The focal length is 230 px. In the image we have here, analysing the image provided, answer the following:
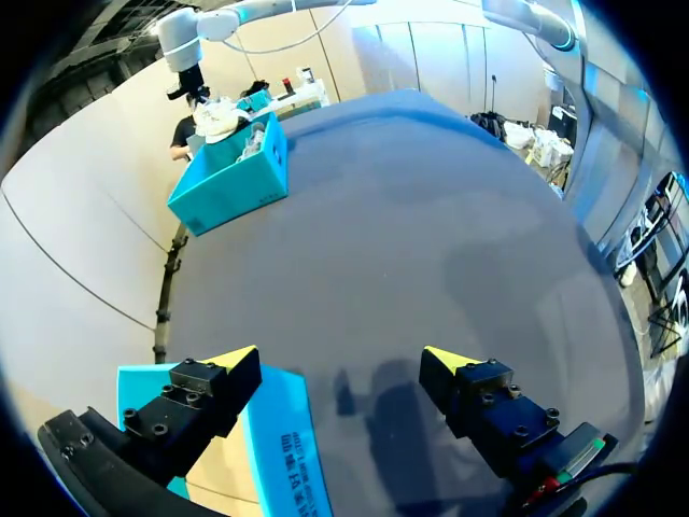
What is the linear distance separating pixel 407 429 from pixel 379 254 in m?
0.272

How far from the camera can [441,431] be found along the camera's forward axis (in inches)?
8.28

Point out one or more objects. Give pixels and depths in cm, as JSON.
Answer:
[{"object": "shoe", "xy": [221, 117], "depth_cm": 44.5}]

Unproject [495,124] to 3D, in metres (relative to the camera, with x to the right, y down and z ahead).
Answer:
(1.551, -1.410, 1.582)

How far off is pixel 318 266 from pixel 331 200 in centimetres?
16.6

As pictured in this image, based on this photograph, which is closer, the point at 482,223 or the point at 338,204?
the point at 482,223

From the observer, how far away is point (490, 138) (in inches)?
19.85

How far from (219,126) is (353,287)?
0.536 m

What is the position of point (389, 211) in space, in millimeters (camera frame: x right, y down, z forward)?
(90, -101, 424)

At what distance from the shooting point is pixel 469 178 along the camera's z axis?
428 millimetres

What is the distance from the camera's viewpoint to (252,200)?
20.27 inches

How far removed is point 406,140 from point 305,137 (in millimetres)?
367

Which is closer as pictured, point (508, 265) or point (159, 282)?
point (508, 265)

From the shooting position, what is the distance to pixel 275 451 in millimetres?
155

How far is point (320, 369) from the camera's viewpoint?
0.972 feet

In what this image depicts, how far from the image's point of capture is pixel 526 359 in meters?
0.222

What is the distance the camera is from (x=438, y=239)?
1.196 ft

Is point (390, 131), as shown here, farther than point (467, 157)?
Yes
